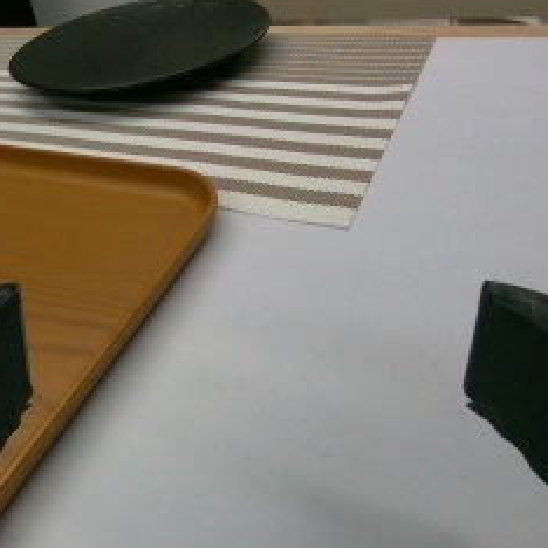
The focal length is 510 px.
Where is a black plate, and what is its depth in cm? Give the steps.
Pixel: (132, 45)
Opposite edges: (13, 75), (267, 12)
Size in the image = sqrt((267 - 13)^2 + (75 - 12)^2) = 262 px
Physical size: about 20.2 cm
Depth = focal length * physical size / size in the image = 510 * 20.2 / 262 = 39.3 cm
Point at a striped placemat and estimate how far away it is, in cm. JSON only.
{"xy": [277, 125], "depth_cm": 30.3}
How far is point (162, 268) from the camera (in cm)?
19.6
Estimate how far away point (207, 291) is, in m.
0.205
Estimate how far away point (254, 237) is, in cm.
22.7
